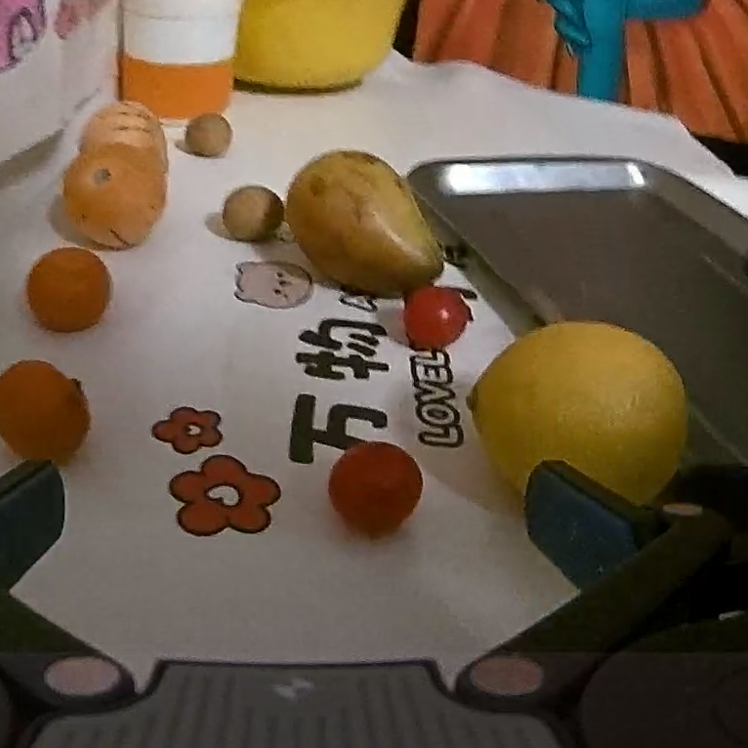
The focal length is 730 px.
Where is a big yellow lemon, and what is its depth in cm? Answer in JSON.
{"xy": [582, 408], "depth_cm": 17.8}
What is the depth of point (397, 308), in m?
0.296
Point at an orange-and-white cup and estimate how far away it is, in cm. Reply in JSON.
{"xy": [181, 48], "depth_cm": 45.2}
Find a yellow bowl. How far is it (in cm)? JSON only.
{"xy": [317, 27], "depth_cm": 51.5}
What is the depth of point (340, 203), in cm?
28.5
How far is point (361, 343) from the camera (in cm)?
27.3
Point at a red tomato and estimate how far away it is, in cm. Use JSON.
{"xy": [375, 487], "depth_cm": 18.3}
